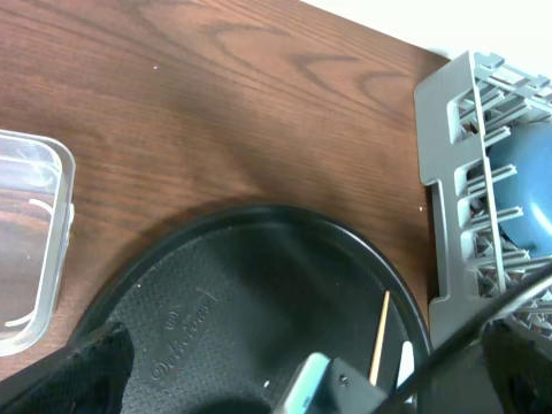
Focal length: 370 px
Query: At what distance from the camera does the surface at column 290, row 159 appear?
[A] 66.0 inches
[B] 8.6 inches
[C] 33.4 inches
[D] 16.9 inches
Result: [D] 16.9 inches
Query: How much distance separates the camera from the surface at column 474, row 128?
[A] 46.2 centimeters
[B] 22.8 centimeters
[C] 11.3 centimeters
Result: [A] 46.2 centimeters
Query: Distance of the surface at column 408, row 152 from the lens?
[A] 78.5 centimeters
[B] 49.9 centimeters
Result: [B] 49.9 centimeters
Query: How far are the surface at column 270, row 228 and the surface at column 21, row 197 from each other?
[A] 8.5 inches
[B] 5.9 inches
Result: [A] 8.5 inches
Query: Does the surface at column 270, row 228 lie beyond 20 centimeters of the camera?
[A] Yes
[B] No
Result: [A] Yes
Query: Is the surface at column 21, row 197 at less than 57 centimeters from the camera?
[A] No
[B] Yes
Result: [B] Yes
